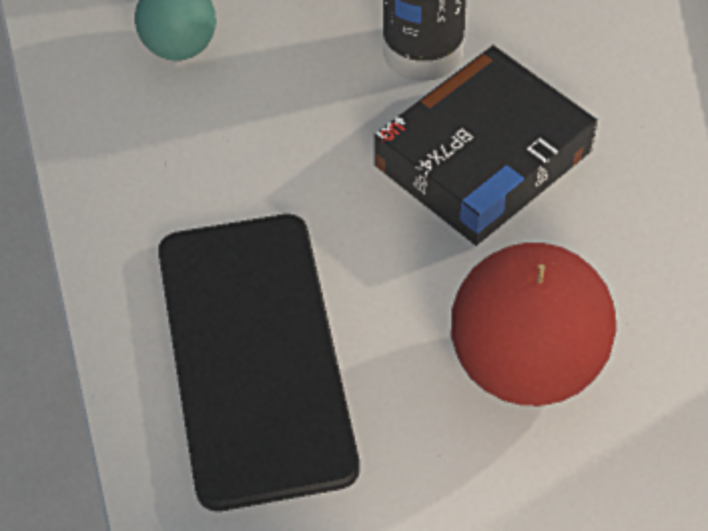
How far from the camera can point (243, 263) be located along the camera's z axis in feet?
2.342

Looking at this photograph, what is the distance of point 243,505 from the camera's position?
25.34 inches

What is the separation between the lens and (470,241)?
72.8 cm

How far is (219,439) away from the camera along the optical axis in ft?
2.157

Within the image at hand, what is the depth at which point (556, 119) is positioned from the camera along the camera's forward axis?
0.740 m

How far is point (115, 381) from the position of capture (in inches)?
27.00

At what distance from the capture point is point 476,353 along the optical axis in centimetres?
63.8
